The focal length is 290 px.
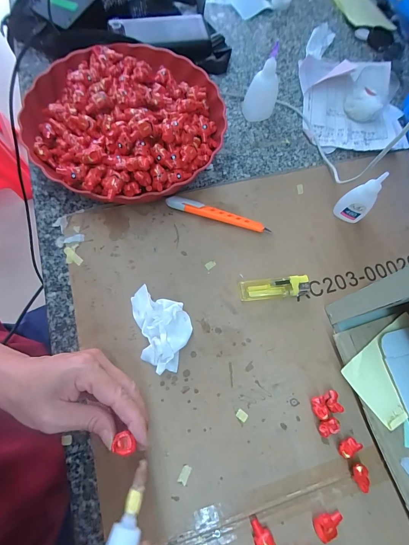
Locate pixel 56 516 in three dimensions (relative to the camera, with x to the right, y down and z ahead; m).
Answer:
(-0.159, 0.262, 0.314)

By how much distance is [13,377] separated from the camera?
0.23 metres

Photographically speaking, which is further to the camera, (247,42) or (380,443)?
(247,42)

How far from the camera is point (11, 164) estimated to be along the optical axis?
100.3 cm

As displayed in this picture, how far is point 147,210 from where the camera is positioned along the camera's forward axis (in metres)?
0.36

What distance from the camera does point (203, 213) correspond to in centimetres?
35.5

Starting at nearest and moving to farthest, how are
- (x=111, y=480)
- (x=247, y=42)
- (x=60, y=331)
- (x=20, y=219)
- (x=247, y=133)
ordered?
1. (x=111, y=480)
2. (x=60, y=331)
3. (x=247, y=133)
4. (x=247, y=42)
5. (x=20, y=219)

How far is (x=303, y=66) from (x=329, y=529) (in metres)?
0.60

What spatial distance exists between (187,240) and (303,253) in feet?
0.47

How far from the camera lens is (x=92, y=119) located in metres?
0.33

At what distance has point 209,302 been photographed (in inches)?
12.91

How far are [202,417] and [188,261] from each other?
0.544 feet

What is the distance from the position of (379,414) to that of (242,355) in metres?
0.14

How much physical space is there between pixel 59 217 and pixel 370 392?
393 mm

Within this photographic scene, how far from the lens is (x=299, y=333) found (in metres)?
0.33

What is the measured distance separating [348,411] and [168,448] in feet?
0.60

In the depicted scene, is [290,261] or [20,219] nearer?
[290,261]

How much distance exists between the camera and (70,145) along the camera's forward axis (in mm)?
328

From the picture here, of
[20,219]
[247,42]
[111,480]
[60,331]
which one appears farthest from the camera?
[20,219]

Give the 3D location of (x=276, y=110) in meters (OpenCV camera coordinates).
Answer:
(0.109, -0.246, 0.442)

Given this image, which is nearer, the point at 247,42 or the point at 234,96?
the point at 234,96

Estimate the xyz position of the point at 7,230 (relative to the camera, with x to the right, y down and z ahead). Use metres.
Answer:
(-0.756, -0.162, 1.107)

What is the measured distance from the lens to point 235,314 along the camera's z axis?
327mm
